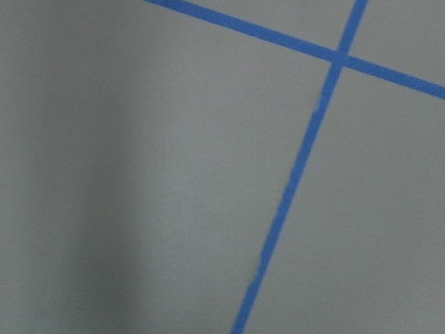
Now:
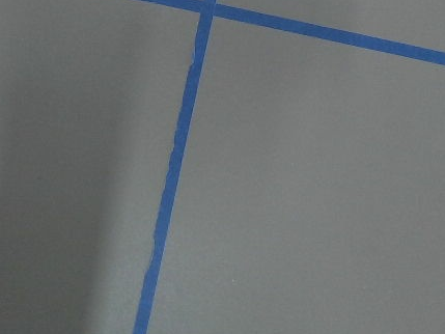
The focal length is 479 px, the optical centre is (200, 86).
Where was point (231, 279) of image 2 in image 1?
[323, 298]
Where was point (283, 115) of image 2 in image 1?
[392, 164]
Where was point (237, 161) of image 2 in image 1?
[343, 200]
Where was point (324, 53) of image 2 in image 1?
[439, 111]
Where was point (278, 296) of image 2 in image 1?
[361, 315]
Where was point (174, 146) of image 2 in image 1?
[290, 181]
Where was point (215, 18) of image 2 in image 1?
[345, 68]
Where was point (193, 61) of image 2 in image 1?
[317, 106]
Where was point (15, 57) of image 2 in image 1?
[153, 86]
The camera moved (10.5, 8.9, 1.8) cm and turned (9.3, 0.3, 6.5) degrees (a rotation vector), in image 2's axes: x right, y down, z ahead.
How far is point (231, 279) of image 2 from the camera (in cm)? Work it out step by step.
Match in image 1: (323, 298)
Lens distortion: small
Corrected for the turn = (323, 298) rotated by (-9.3, -0.3, -6.5) degrees = (361, 381)
Disparity in x = 361 − 231 = 130 px
Pixels from centre = 361 − 200 = 161 px
Depth = (focal length × move right − pixels from centre × move ahead) ÷ disparity = (479 × 10.5 − 161 × 1.8) ÷ 130 = (5029.5 − 289.8) ÷ 130 = 4739.7 ÷ 130 = 36.5 cm
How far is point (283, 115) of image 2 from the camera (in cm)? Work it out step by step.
Match in image 1: (392, 164)
Lens distortion: small
Corrected for the turn = (392, 164) rotated by (-9.3, -0.3, -6.5) degrees = (408, 223)
Disparity in x = 408 − 283 = 125 px
Pixels from centre = 408 − 200 = 208 px
Depth = (focal length × move right − pixels from centre × move ahead) ÷ disparity = (479 × 10.5 − 208 × 1.8) ÷ 125 = (5029.5 − 374.4) ÷ 125 = 4655.1 ÷ 125 = 37.2 cm
